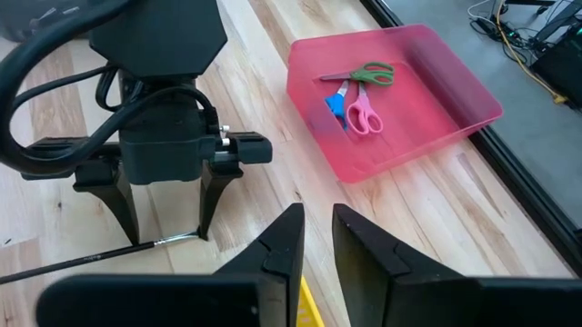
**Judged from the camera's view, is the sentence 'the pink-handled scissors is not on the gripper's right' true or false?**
false

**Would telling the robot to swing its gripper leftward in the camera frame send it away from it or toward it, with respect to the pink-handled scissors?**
away from it

